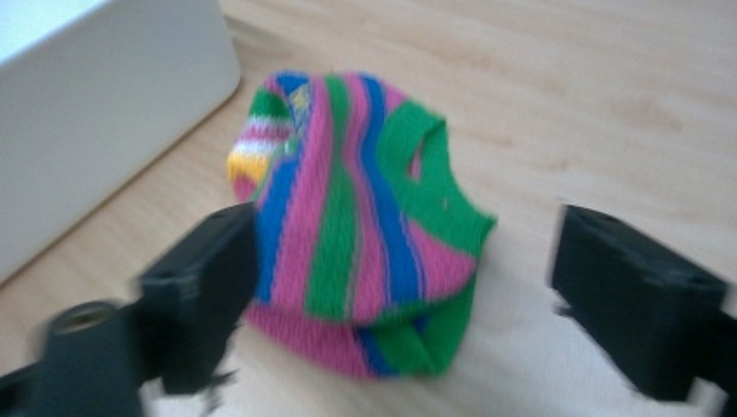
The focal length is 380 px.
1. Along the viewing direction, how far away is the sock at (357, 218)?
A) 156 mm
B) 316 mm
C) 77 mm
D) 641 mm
A
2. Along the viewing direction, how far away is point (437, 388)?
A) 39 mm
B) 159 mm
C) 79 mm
B
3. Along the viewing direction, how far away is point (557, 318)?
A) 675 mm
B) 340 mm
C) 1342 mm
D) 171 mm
D
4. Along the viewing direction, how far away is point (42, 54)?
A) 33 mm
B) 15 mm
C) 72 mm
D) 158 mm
D
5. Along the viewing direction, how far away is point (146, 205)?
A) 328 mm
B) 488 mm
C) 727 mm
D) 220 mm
D
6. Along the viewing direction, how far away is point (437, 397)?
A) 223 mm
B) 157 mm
B
